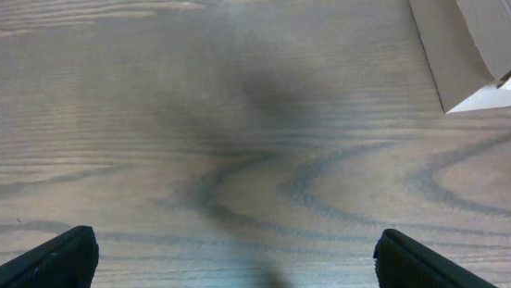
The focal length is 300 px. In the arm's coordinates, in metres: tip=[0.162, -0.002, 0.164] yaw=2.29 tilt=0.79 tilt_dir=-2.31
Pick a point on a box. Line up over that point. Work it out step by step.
Box: at (467, 35)
Spot straight below the gripper: (255, 241)
Gap right in the picture ≈ 0.172 m
Gap up in the picture ≈ 0.152 m
Picture right, in the arm's axes = (cos(yaw), sin(yaw)) = (cos(2.29), sin(2.29)) = (-0.659, 0.752)
Picture up, in the arm's axes = (-sin(yaw), cos(yaw)) = (-0.752, -0.659)
Move = gap right × picture right + gap up × picture up = 0.172 × (-0.659, 0.752) + 0.152 × (-0.752, -0.659) = (-0.228, 0.029) m
New position = tip + move = (0.162, -0.002) + (-0.228, 0.029) = (-0.066, 0.027) m
Distance to move = √((-0.228)² + 0.029²) = 0.230 m
Lined up to begin with (within 0.02 m)? 0.230 ≥ 0.02, so no
